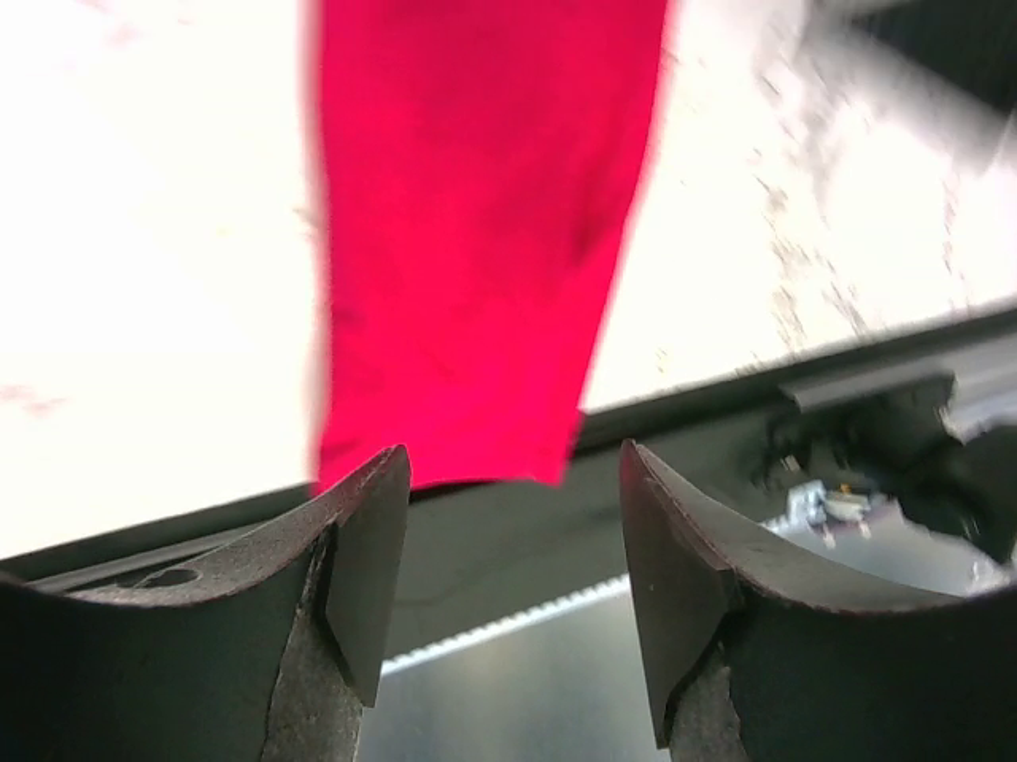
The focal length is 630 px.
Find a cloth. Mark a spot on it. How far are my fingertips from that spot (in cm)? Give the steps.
Where the fingertips would meet: pixel (510, 461), depth ≈ 14.9 cm
Cloth: pixel (485, 126), depth ≈ 29.7 cm
Forward = object depth - fingertip depth = 29.7 - 14.9 = 14.8 cm
Right of the fingertips ≈ -1.4 cm
Down from the fingertips ≈ -14.2 cm
Distance = √(forward² + right² + down²) = √(14.8² + (-1.4)² + (-14.2)²) = 20.6 cm
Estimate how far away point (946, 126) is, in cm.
42.3
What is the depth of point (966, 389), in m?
0.548
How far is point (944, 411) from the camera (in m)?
0.534
